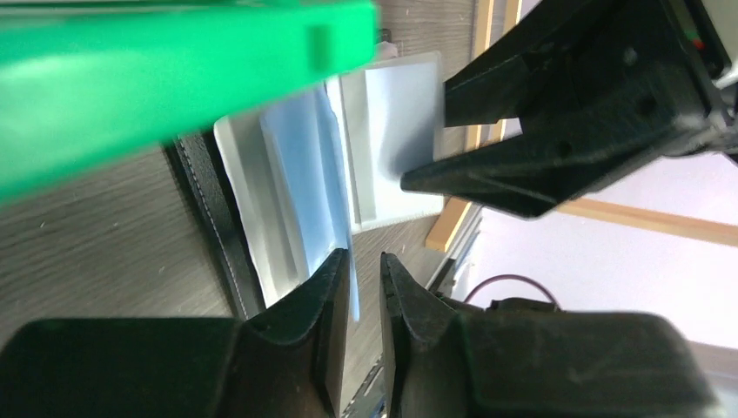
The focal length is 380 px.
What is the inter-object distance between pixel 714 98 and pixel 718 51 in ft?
0.068

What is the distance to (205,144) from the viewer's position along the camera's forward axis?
0.130 m

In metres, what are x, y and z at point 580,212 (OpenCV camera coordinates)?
(0.250, 0.001, 0.440)

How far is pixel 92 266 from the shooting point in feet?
0.345

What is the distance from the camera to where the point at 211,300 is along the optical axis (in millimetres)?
148

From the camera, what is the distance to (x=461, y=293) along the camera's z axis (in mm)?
706

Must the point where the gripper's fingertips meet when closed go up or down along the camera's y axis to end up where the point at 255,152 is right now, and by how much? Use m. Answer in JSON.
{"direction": "up", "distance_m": 0.040}

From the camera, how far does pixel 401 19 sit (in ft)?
0.799

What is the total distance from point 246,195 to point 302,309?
0.231ft

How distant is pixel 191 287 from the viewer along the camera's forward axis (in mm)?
139

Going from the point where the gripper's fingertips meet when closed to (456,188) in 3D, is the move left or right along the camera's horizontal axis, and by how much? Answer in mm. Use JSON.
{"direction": "right", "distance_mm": 49}

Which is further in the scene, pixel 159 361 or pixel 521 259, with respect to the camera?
pixel 521 259

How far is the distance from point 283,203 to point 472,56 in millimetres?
341

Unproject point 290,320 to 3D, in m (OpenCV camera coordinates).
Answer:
(-0.016, 0.023, 0.078)

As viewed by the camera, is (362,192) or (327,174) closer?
(327,174)

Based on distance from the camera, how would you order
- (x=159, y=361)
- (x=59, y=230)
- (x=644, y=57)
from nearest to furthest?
(x=159, y=361) < (x=59, y=230) < (x=644, y=57)

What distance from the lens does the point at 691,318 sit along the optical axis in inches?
24.91

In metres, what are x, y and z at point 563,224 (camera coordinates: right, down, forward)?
(0.348, 0.023, 0.668)

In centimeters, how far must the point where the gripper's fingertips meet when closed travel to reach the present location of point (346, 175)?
5.9

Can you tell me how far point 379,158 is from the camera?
0.199 metres

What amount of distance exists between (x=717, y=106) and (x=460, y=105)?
0.343ft

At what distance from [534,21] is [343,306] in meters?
0.151

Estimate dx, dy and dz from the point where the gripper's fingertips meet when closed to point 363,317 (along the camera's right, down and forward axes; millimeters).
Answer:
(-2, 66, 147)

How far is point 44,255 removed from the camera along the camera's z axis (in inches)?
3.71

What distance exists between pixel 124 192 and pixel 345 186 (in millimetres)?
105

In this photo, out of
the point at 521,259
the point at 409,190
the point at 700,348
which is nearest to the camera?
the point at 409,190

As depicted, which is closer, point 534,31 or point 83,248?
point 83,248
